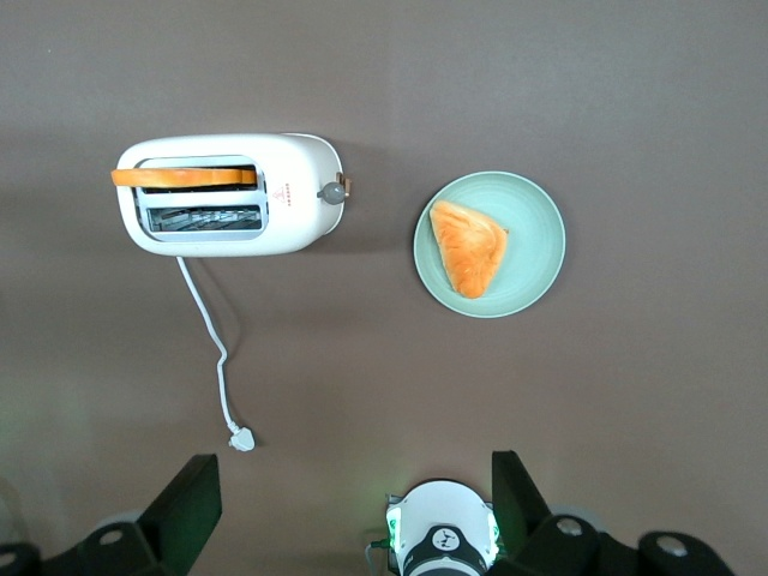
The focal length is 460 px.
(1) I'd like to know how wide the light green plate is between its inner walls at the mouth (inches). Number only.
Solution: 7.2
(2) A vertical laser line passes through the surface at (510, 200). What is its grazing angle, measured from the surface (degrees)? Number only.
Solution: 85
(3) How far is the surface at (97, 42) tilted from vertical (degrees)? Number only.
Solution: 90
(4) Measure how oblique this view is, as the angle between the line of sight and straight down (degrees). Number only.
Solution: 17
